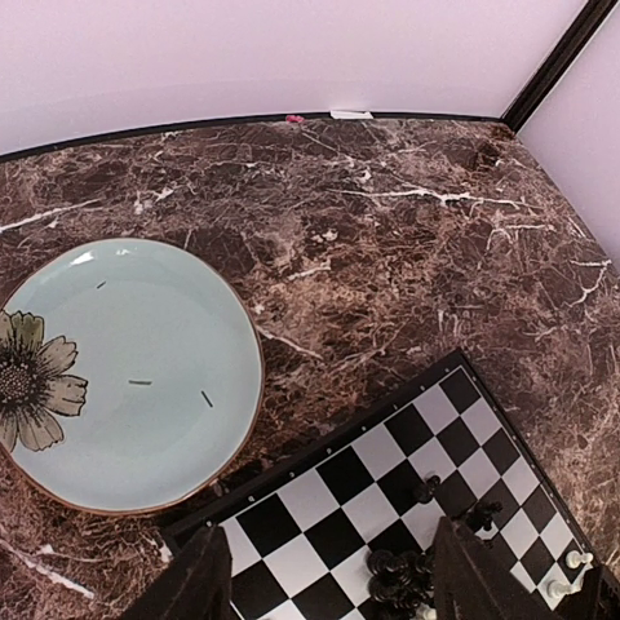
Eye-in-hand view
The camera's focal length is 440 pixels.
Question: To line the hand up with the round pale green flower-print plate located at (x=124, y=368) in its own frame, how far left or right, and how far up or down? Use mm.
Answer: left 139 millimetres / down 64 millimetres

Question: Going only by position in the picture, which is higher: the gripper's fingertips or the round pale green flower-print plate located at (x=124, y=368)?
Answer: the round pale green flower-print plate located at (x=124, y=368)

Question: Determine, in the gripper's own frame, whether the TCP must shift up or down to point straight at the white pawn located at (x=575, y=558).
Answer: down

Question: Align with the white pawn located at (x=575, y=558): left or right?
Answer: right

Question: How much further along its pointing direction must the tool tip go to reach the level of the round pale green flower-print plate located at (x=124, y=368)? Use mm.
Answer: roughly 180 millimetres

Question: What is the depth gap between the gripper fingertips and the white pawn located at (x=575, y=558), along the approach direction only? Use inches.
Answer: roughly 4.9 inches

